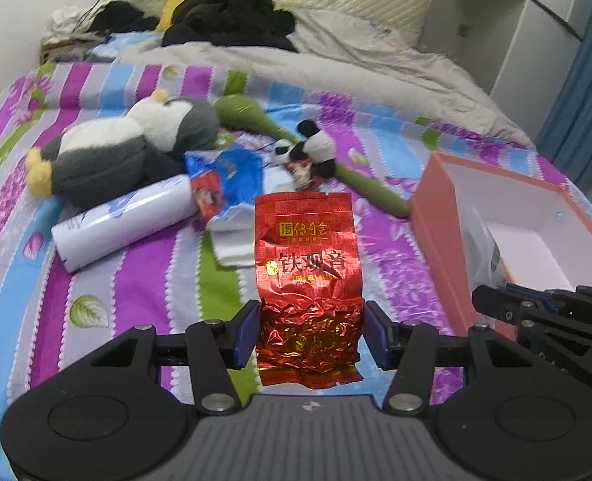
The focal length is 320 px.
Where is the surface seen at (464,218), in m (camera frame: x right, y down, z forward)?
(0.110, -0.014, 0.187)

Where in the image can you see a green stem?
[374, 192]

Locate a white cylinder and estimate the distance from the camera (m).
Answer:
(122, 222), 0.345 m

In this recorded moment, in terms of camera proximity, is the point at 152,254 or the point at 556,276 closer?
the point at 152,254

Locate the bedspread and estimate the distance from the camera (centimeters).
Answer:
(152,265), 35.4 centimeters

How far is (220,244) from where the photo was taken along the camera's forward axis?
387 mm

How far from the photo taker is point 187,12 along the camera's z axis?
2.947 feet

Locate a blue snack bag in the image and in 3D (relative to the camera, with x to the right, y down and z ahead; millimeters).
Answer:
(224, 180), at (-100, -84, 435)

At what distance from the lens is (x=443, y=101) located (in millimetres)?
853

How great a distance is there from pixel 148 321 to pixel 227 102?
18.92 inches

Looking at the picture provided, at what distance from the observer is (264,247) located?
159 millimetres

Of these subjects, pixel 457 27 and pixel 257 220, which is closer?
pixel 257 220

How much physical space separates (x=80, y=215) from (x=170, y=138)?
6.90 inches

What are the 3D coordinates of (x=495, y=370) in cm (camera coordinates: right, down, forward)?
(4.8, 3.2, 6.2)

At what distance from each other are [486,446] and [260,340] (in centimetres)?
11.7

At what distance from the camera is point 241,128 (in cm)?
60.2

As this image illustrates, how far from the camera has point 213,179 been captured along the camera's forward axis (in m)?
0.429

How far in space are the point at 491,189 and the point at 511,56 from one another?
5.741 feet

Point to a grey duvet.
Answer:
[356, 65]

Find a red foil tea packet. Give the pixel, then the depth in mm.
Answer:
(307, 265), 157 mm

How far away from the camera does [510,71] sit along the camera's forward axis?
1.502 metres

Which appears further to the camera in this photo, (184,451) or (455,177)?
(455,177)

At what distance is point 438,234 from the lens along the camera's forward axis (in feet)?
1.334
